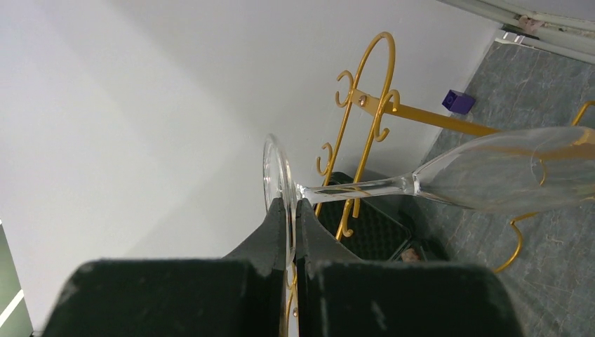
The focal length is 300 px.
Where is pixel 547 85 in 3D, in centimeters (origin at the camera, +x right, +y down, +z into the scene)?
(36.9, -12.3, 44.0)

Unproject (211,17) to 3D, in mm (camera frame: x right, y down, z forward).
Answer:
(-146, -263, 521)

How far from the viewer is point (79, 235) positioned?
0.769m

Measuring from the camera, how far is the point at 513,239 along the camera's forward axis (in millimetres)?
450

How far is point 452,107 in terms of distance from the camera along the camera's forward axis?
1.864 feet

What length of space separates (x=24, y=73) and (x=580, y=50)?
897 mm

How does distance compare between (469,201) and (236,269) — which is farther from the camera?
(469,201)

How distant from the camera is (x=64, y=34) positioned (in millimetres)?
516

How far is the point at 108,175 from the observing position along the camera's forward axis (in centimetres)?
67.9

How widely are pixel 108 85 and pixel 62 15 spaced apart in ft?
0.404

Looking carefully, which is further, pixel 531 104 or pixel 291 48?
pixel 291 48

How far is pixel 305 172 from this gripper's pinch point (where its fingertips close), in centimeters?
56.9

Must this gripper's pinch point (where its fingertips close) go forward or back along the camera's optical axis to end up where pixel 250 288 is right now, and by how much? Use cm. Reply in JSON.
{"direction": "back", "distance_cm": 11.0}

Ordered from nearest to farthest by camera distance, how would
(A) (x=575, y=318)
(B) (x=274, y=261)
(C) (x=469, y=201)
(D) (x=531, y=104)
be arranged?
(B) (x=274, y=261)
(C) (x=469, y=201)
(A) (x=575, y=318)
(D) (x=531, y=104)

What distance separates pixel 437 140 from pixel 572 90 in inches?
10.28

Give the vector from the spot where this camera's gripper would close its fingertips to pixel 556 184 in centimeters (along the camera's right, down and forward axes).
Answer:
(15.4, -0.8, 2.7)

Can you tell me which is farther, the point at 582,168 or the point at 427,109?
the point at 427,109

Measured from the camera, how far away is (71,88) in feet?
1.856

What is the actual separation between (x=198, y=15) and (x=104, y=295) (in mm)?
579

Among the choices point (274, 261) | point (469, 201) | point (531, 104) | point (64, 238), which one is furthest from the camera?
point (64, 238)

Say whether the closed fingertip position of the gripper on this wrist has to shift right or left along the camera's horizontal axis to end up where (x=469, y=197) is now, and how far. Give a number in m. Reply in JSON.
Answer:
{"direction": "right", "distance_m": 0.103}

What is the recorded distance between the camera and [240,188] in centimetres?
72.9

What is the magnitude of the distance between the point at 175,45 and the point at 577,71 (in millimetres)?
615

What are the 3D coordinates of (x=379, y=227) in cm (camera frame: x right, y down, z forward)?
(18.1, 12.7, 65.8)

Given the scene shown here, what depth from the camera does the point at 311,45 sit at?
22.06 inches

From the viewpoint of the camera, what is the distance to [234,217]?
0.780 meters

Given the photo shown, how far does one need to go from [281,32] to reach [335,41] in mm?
101
